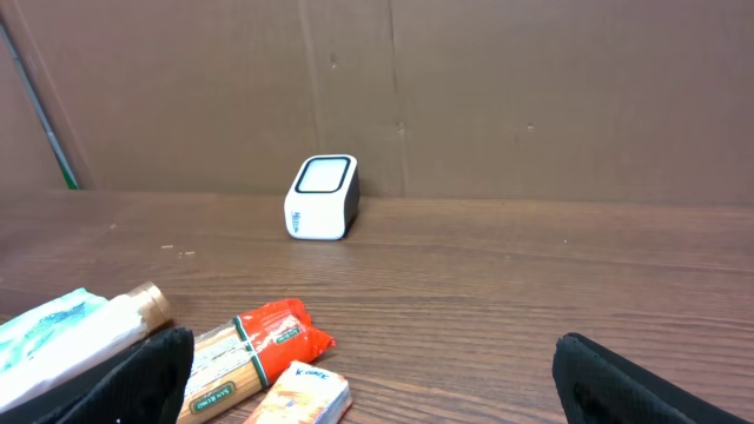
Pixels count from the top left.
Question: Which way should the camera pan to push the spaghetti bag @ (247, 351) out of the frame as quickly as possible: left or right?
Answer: Right

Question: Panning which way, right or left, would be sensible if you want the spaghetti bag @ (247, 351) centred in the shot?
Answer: Left

